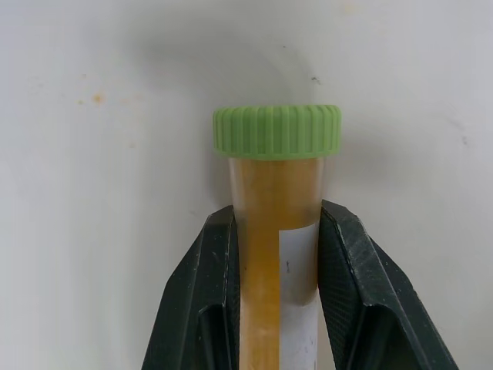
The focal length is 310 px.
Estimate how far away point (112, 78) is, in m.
0.101
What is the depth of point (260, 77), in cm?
9.4
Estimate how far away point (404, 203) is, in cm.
10.0
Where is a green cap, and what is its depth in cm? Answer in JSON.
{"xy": [269, 132], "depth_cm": 7.1}
